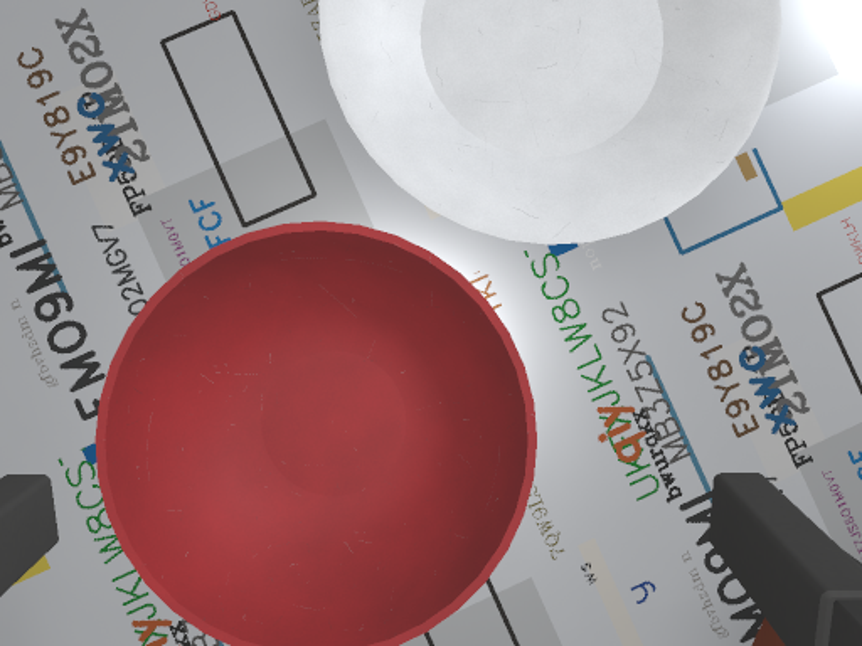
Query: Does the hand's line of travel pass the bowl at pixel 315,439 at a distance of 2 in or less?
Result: no
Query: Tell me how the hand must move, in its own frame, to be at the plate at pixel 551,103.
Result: Approximately 2.0 in right, 3.1 in up and 7.3 in forward.
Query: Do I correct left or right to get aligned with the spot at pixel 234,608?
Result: Left for the spot at pixel 234,608.
